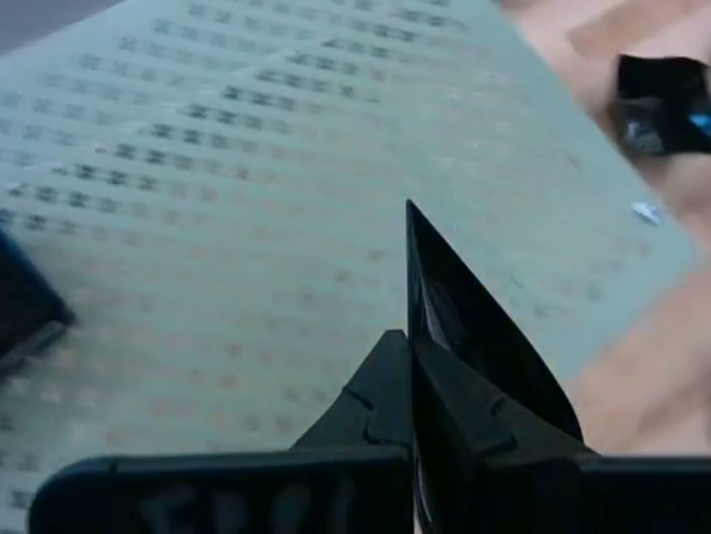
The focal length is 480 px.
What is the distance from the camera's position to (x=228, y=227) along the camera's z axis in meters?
0.18

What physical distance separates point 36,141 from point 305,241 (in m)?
0.11

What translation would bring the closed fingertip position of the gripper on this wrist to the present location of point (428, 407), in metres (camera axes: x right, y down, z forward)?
(-0.001, 0.004, -0.027)

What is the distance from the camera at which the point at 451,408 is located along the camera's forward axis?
0.232 feet

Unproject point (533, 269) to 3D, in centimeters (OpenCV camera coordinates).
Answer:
(7.2, 0.1, 19.2)

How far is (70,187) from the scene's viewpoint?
180 millimetres

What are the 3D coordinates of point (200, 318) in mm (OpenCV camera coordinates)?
(-55, 18, 174)

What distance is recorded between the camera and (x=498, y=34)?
217mm

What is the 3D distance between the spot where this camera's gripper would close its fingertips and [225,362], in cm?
8.7

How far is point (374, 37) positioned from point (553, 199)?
0.10 metres

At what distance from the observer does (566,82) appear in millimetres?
400

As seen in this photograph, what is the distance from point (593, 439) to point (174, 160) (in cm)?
32.1

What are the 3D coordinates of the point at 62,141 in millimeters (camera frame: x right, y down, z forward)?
(-110, -47, 183)

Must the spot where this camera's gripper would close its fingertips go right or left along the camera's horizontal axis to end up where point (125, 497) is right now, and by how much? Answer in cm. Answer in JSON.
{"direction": "left", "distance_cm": 3.1}

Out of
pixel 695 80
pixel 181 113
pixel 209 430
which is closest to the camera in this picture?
pixel 209 430

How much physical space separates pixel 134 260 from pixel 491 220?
138 mm

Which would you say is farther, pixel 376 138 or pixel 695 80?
pixel 695 80

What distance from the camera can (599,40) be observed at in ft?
1.36

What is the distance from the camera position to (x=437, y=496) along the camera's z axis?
3.14 inches

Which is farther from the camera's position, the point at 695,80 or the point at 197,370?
the point at 695,80

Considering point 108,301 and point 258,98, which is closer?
point 108,301

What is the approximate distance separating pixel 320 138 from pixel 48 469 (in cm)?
15.1

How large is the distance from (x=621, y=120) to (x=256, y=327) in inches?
14.32

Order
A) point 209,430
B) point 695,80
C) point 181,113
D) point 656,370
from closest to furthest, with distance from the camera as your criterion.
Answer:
point 209,430 → point 181,113 → point 656,370 → point 695,80

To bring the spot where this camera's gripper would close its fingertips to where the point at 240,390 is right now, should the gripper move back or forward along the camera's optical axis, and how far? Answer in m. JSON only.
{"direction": "forward", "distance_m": 0.060}

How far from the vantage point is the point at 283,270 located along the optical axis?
181mm

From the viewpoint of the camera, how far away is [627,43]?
0.42 meters
